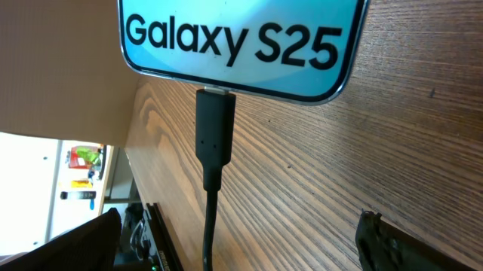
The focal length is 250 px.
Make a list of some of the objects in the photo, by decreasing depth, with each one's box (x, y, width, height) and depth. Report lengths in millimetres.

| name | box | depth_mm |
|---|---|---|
| brown cardboard box | [0, 0, 139, 145] | 586 |
| black USB cable | [195, 90, 41, 181] | 74 |
| smartphone | [118, 0, 250, 105] | 56 |

